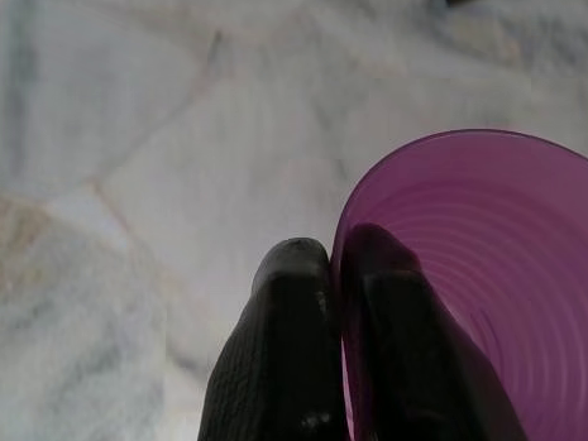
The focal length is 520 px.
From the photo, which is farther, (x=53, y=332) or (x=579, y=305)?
(x=53, y=332)

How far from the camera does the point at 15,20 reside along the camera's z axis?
83.5cm

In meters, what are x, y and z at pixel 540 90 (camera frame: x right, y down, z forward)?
(0.346, -0.182, 0.726)

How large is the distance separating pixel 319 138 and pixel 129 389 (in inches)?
17.03

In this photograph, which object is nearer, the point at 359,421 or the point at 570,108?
the point at 359,421

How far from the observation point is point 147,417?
694 mm

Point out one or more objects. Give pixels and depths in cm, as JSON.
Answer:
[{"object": "purple plastic bowl", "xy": [529, 334], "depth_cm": 13.1}]

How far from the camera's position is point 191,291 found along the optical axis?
0.715m

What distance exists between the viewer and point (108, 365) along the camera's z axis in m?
0.709

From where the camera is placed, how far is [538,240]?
125 millimetres

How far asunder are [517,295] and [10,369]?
2.517 ft

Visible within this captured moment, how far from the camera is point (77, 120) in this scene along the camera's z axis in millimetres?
790

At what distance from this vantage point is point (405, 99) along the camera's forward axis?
0.738m

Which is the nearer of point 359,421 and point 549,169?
point 359,421

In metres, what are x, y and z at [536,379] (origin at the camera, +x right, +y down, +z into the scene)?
(0.059, 0.039, 0.125)

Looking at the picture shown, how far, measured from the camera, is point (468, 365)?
64 millimetres

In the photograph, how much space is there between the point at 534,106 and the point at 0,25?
32.75 inches

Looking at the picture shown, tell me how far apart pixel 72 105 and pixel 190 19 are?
22.5 centimetres
